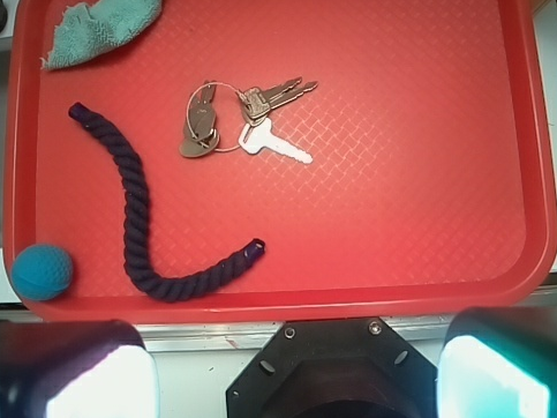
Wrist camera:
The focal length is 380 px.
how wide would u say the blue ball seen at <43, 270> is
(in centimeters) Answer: 4.0
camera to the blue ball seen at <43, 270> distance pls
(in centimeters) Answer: 25.4
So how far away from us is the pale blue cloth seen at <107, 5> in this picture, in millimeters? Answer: 271
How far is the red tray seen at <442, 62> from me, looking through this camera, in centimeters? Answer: 28.3
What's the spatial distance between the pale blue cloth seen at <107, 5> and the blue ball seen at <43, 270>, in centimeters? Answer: 19.7
